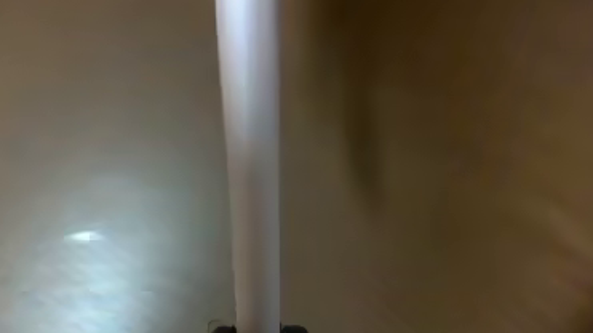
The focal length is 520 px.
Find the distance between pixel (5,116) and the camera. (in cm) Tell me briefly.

21.9 centimetres, roughly.

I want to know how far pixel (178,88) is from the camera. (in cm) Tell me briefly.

22.5 centimetres.

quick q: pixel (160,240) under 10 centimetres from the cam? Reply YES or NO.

NO

